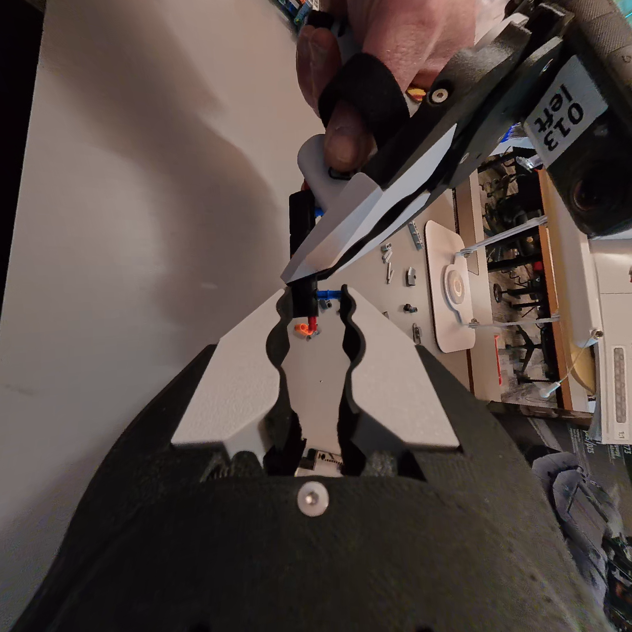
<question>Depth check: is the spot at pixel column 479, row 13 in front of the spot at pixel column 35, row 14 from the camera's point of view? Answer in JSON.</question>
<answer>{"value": false}</answer>
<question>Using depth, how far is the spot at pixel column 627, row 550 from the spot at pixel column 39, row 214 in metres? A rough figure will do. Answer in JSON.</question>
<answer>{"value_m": 0.73}</answer>
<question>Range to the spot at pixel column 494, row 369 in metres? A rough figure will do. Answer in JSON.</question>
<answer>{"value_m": 0.60}</answer>
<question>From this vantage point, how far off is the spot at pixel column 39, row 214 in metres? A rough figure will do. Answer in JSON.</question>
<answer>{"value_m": 0.14}</answer>
